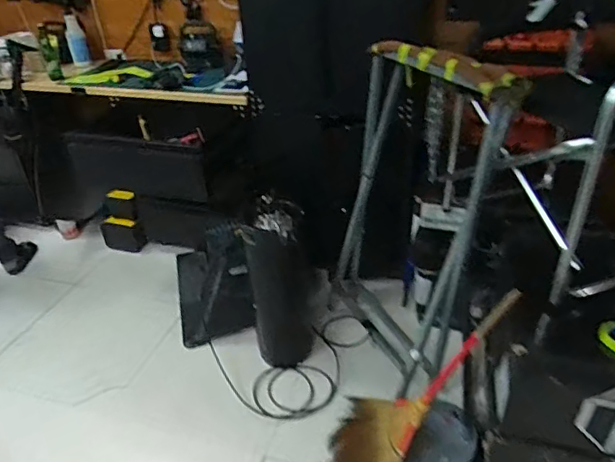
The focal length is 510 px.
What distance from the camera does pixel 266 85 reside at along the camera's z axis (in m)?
2.05

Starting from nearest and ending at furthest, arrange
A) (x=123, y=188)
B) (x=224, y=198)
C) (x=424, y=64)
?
(x=424, y=64)
(x=224, y=198)
(x=123, y=188)

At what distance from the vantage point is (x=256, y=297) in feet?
6.04

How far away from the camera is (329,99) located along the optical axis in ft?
6.39

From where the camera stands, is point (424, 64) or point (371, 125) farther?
point (371, 125)

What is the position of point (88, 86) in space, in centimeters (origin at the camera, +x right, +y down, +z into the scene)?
(-99.0, -65.1, 229.8)

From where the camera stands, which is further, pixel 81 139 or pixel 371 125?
pixel 81 139

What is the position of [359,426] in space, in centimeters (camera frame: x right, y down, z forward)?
(16.6, 62.7, 163.2)

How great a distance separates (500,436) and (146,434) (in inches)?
46.79

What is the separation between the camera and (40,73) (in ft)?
8.07

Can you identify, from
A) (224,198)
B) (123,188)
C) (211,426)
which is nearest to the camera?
(211,426)

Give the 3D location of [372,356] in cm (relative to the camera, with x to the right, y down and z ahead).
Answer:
(23.7, 45.7, 184.5)

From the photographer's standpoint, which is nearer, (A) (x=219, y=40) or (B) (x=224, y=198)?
(B) (x=224, y=198)

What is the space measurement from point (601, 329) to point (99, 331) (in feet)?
6.29

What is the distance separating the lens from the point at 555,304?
128.7 centimetres

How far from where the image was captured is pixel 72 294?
247.7 cm

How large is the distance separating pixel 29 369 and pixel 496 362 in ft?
5.83

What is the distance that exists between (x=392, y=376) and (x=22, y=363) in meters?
1.51

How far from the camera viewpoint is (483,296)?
5.966 feet

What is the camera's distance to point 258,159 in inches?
84.27

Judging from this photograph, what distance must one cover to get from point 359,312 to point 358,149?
64.3 centimetres

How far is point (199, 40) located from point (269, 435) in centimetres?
186.6

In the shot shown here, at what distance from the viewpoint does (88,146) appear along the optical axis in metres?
2.31
